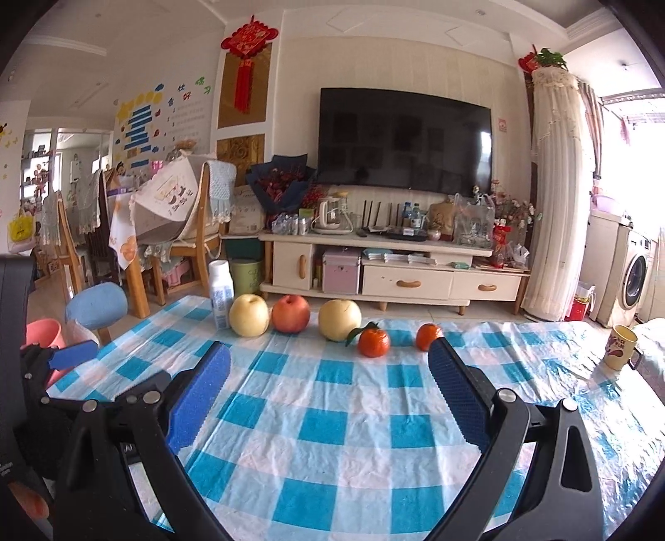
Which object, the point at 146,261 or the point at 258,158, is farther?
the point at 258,158

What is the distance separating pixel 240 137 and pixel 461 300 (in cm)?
193.0

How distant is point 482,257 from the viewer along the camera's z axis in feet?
4.755

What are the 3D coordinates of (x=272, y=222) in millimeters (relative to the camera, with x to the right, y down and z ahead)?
(-344, -299, 1505)

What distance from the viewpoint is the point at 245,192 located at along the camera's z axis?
1.659 m

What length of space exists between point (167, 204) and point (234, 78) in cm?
121.2

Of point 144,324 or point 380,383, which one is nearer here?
point 380,383

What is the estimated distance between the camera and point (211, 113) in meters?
1.612

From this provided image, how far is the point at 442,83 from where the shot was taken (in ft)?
4.366

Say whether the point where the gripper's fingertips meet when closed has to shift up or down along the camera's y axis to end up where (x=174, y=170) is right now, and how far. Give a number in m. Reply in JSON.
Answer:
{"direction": "up", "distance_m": 0.572}

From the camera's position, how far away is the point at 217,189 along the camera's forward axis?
4.425 feet

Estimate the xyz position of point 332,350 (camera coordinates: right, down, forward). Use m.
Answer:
(0.007, 0.141, 0.444)

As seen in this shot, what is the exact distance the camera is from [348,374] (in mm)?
380

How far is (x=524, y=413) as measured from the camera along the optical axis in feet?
0.177

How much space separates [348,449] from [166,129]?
2568mm

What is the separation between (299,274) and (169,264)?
989mm

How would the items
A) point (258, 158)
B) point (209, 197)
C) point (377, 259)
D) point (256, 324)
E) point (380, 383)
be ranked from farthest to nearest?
point (258, 158)
point (377, 259)
point (209, 197)
point (256, 324)
point (380, 383)

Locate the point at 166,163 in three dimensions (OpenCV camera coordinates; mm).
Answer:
(-1160, -774, 1434)

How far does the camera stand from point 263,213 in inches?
64.29

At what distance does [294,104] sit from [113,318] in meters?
1.698

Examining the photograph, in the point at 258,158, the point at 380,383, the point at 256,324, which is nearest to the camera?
the point at 380,383

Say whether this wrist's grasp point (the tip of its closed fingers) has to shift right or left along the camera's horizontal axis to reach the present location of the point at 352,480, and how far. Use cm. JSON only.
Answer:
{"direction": "right", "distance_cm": 2.4}

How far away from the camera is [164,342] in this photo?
0.412 m

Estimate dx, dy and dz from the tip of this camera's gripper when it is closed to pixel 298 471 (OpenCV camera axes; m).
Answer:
(-0.034, 0.179, 0.082)

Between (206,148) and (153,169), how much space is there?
51.6 centimetres

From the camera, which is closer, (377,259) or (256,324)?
(256,324)

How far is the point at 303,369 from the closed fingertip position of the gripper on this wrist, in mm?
292
